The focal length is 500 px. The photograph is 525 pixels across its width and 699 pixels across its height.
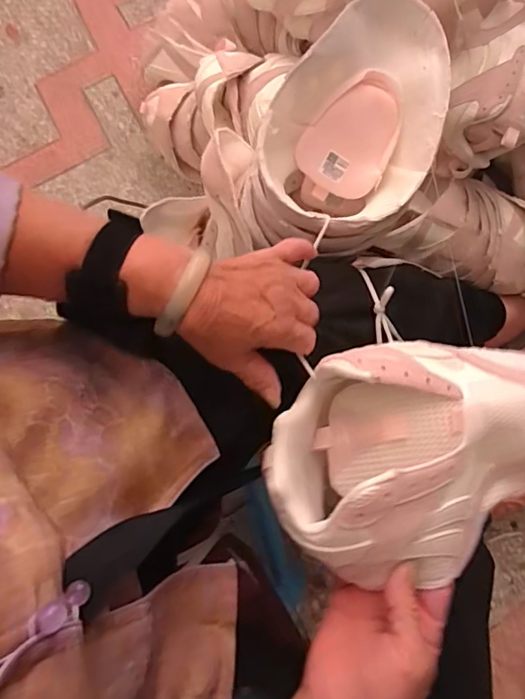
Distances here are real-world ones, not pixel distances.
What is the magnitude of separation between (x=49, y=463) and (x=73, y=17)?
33.89 inches

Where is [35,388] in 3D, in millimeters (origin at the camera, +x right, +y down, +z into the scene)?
(-135, 17, 346)

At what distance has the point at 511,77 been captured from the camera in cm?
49.4

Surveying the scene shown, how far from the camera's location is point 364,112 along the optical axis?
444 mm

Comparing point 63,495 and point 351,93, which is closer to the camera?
point 63,495

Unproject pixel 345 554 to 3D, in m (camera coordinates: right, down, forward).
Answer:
(0.058, 0.126, 0.347)

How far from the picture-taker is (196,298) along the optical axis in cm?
34.0

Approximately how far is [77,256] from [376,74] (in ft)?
1.04

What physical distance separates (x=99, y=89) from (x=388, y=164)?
0.61m

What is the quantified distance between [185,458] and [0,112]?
77.9 centimetres

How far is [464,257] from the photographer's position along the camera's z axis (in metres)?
0.61

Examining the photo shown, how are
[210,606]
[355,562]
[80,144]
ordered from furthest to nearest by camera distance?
[80,144], [210,606], [355,562]

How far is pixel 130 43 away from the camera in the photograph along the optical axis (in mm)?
827

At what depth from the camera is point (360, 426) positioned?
389 mm

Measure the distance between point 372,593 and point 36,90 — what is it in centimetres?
90.8

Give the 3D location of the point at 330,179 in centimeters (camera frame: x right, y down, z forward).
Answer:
(7.0, -17.3, 47.1)

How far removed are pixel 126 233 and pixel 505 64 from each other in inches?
18.72

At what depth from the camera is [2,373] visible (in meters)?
0.35

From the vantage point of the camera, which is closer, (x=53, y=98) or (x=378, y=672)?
(x=378, y=672)

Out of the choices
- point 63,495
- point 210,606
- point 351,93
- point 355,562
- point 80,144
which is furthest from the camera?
point 80,144

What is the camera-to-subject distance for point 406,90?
0.43 meters

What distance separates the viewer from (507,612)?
0.73m

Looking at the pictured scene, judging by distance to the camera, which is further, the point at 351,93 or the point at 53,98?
the point at 53,98
